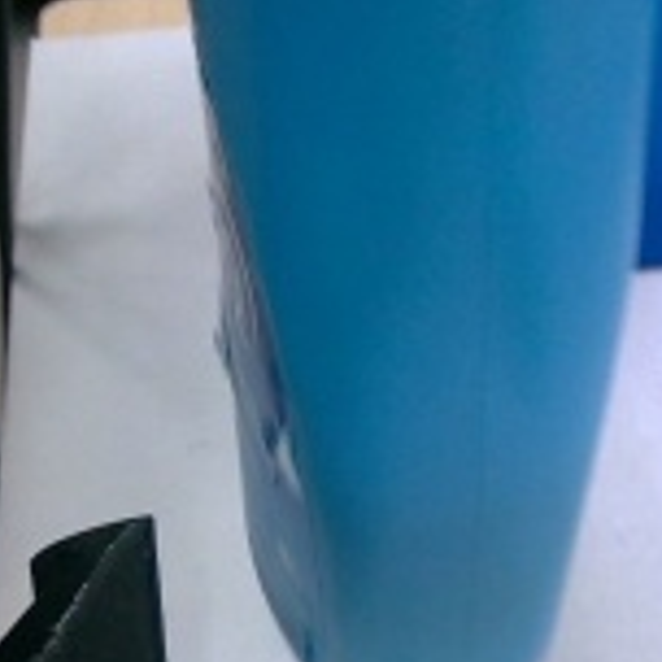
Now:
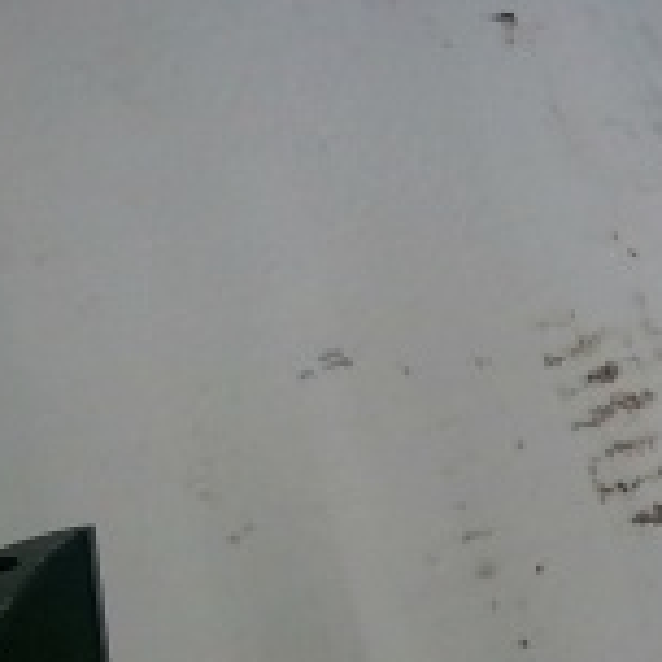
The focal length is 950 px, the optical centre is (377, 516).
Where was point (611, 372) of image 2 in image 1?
out of view
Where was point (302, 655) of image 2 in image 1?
out of view
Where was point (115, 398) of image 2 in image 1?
out of view
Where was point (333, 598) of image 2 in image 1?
out of view
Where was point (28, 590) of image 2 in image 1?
on the gripper
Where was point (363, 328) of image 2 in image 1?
out of view
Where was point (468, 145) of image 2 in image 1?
out of view
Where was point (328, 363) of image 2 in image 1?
out of view
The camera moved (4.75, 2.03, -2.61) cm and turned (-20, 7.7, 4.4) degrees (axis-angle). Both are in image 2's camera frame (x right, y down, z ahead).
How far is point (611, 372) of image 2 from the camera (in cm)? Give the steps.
In image 1: out of view, so can't triangulate
Estimated depth ≈ 28.4 cm
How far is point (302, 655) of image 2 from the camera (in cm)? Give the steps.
In image 1: out of view, so can't triangulate
Estimated depth ≈ 24.8 cm
